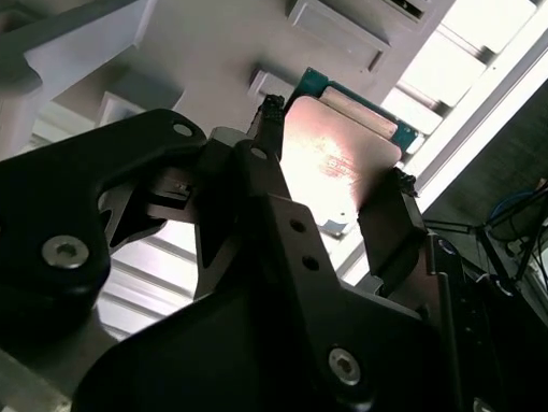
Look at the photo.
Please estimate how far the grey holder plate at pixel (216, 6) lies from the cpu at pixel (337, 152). 13.6 cm.
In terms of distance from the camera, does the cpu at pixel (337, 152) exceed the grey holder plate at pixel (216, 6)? No.
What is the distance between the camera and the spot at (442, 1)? 21.9 cm.
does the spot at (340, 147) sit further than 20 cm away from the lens No.
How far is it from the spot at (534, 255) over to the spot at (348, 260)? 110.4 cm.
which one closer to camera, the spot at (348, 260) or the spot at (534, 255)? The spot at (348, 260).
